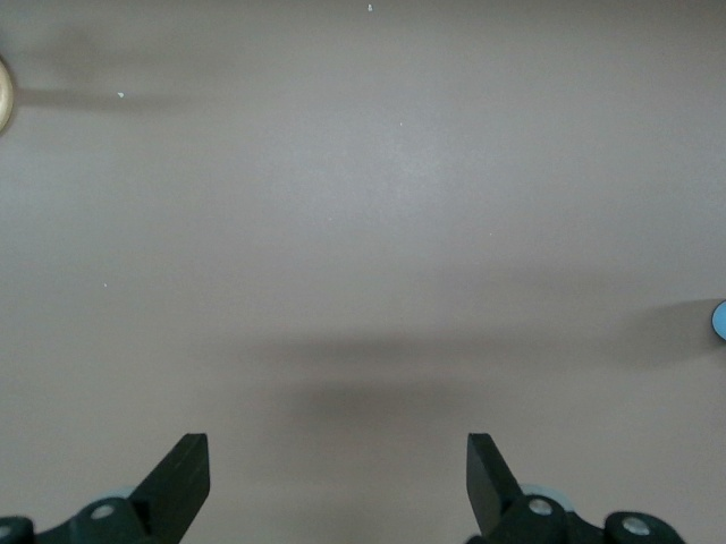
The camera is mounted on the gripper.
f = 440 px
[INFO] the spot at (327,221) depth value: 56 centimetres
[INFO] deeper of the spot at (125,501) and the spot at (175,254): the spot at (175,254)
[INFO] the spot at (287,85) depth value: 55 centimetres
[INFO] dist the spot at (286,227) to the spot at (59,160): 31 centimetres
